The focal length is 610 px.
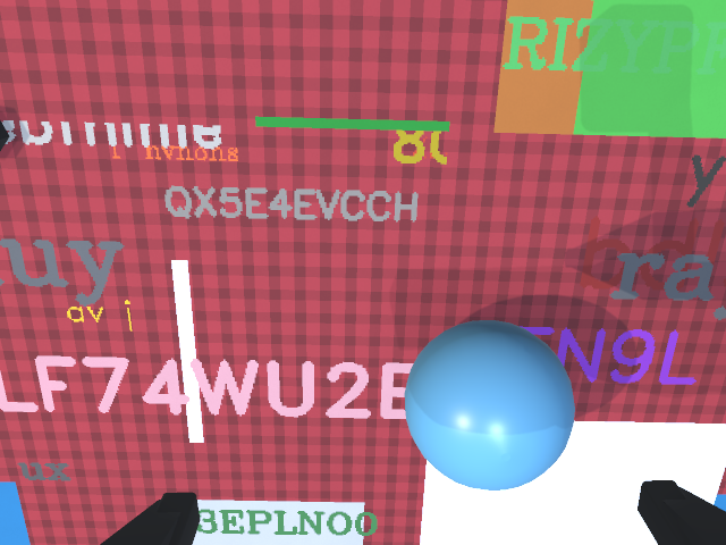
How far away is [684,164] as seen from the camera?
24.2cm

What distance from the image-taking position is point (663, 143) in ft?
0.78

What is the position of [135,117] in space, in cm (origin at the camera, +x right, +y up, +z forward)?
(-8.8, 6.0, 23.4)

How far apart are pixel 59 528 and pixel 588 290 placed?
28.7 centimetres

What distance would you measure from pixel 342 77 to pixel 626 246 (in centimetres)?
13.7

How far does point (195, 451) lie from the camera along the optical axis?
294mm

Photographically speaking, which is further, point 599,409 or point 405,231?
point 599,409

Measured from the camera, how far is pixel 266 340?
271 millimetres

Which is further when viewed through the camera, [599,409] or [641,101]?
[599,409]

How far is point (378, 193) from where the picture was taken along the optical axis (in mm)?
246

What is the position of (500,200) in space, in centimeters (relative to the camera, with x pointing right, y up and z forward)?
(5.6, 2.9, 24.7)

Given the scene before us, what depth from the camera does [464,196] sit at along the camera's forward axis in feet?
0.81

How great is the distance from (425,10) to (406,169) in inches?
2.31

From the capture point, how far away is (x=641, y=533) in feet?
1.03

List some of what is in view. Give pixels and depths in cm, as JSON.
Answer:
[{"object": "ball", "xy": [489, 404], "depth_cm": 21.2}]

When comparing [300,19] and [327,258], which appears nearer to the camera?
[300,19]

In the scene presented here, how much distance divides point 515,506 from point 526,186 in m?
0.17

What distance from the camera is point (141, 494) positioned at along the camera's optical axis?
0.30 meters
